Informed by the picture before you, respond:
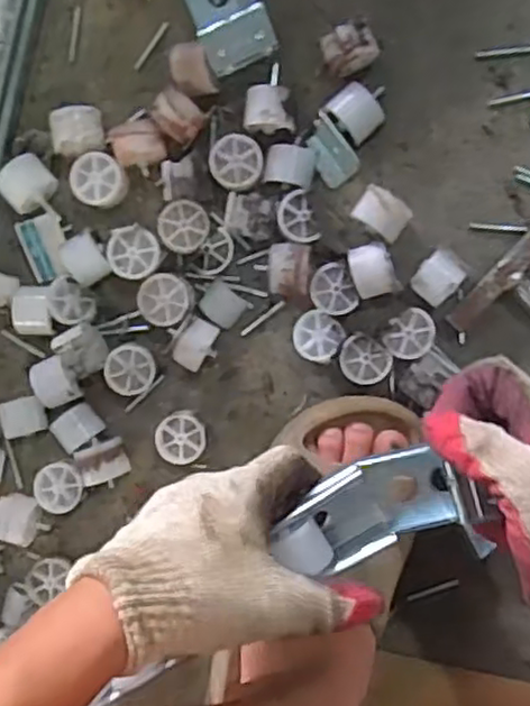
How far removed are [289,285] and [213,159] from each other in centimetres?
9.9

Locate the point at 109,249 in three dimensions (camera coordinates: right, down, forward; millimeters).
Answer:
(-107, -71, 514)

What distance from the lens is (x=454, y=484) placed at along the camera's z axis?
1.268 feet

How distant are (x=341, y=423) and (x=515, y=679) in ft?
0.733

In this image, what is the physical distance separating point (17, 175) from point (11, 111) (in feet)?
0.172

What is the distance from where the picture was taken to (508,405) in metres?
0.382

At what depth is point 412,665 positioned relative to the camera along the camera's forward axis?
0.533 m

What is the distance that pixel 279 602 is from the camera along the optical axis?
13.60 inches

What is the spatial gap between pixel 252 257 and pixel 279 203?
1.79 inches

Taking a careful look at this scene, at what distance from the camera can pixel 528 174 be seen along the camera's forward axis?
507 millimetres

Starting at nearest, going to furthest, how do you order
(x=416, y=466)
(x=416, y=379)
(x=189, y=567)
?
(x=189, y=567) < (x=416, y=466) < (x=416, y=379)

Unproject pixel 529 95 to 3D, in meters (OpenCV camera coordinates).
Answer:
(0.177, -0.172, 0.501)

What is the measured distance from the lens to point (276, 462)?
1.316 feet

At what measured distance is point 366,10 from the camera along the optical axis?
51.3 centimetres

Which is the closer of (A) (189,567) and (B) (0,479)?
(A) (189,567)

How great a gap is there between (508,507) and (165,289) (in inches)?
10.80

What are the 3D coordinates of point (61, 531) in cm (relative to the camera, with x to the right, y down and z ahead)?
(-15.2, 13.3, 55.4)

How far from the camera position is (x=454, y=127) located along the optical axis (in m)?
0.509

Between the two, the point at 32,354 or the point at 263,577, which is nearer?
the point at 263,577

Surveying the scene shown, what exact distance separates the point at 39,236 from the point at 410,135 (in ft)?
0.889

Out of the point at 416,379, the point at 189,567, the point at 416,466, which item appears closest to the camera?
the point at 189,567

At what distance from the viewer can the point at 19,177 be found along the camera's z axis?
1.678 ft

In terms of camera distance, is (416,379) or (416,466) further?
(416,379)
